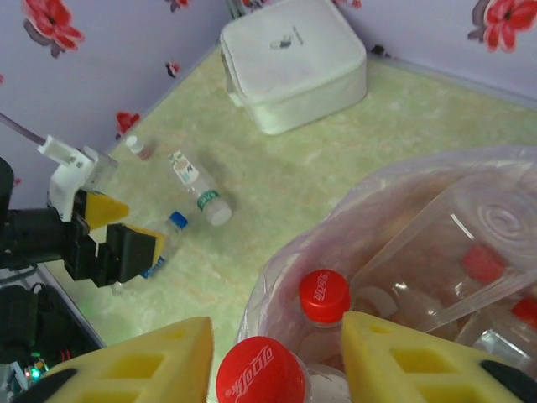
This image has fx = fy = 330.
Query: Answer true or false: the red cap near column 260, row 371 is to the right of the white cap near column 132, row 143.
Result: true
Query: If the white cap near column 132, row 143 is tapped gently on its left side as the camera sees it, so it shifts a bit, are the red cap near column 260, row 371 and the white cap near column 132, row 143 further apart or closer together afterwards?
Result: closer together
